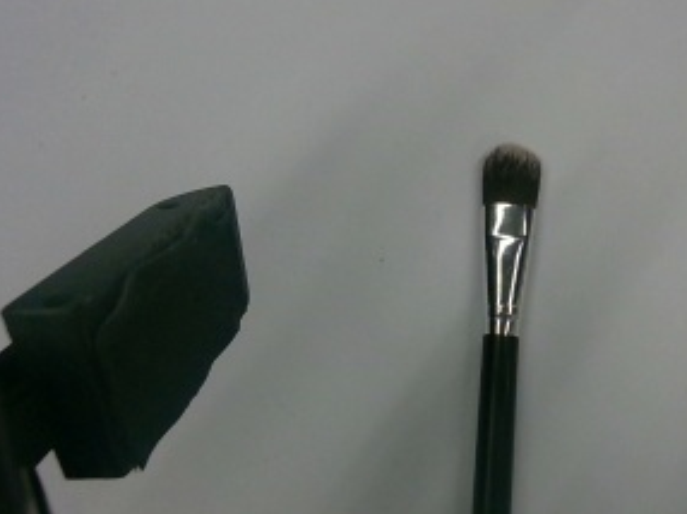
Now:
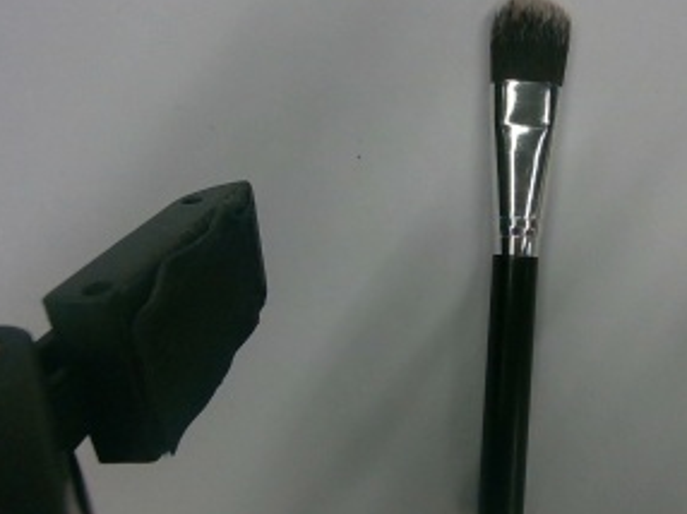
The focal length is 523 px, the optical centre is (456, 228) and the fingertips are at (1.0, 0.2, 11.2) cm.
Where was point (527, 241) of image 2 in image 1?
[510, 324]
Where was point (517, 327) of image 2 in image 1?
[502, 394]
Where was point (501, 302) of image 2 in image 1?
[488, 373]
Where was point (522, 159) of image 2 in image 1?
[506, 261]
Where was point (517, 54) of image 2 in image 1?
[502, 184]
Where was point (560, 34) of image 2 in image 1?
[533, 172]
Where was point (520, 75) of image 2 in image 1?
[504, 199]
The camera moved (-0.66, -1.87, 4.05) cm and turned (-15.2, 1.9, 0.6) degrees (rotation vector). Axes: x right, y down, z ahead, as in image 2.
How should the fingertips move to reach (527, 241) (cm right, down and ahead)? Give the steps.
Match in image 1: (510, 324)
Lens distortion: small
Without the rotation = (510, 324) rotated by (15.2, -1.9, -0.6) degrees = (492, 184)
Shift in y = 184 - 241 = -57 px
Pixels from centre = 184 - 228 = -44 px
Depth = (focal length · move down - pixels from centre · move ahead) / shift = (523 · (-1.87) - (-44) · 4.05) / (-57) = (-978.01 - (-178.2)) / (-57) = -799.81 / (-57) = 14.0 cm
Right of the camera = (x - centre x) · depth / focal length = (527 - 456) · 14.0 / 523 = 1.9 cm
Down from the camera = (y - centre y) · depth / focal length = (241 - 228) · 14.0 / 523 = 0.3 cm
Offset = (right, down, depth) - fingertips = (1.9, 0.3, 14.0) - (1.0, 0.2, 11.2) = (0.9, 0.1, 2.8) cm
If I closed now, would that point be between the fingertips? no
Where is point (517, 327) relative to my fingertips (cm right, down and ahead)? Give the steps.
Match in image 1: (502, 394)
Lens distortion: small
Without the rotation = (502, 394) rotated by (15.2, -1.9, -0.6) degrees = (484, 249)
Shift in y = 249 - 327 = -78 px
Pixels from centre = 249 - 228 = 21 px
Depth = (focal length · move down - pixels from centre · move ahead) / shift = (523 · (-1.87) - 21 · 4.05) / (-78) = (-978.01 - 85.05) / (-78) = -1063.06 / (-78) = 13.6 cm
Right of the camera = (x - centre x) · depth / focal length = (517 - 456) · 13.6 / 523 = 1.6 cm
Down from the camera = (y - centre y) · depth / focal length = (327 - 228) · 13.6 / 523 = 2.6 cm
Offset = (right, down, depth) - fingertips = (1.6, 2.6, 13.6) - (1.0, 0.2, 11.2) = (0.6, 2.4, 2.4) cm
If I closed now, would that point be between the fingertips? no
